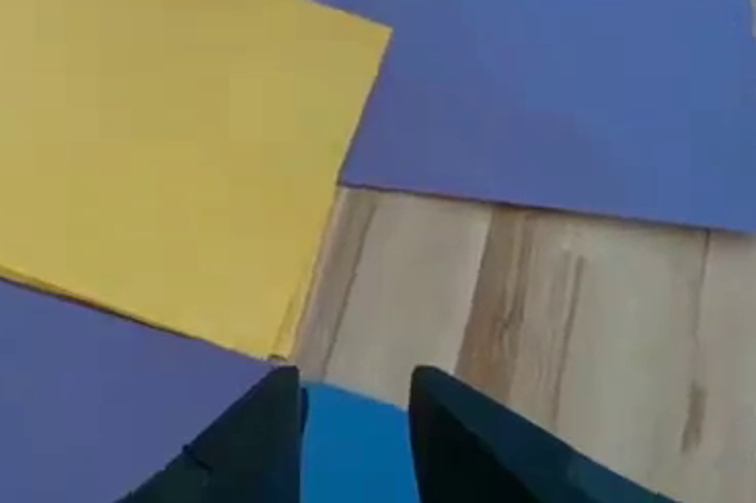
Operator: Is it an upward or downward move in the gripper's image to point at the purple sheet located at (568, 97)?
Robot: up
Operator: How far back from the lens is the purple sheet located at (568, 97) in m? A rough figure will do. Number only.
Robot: 0.43
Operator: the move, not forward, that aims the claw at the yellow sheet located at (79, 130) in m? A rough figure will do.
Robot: left 0.15, up 0.01
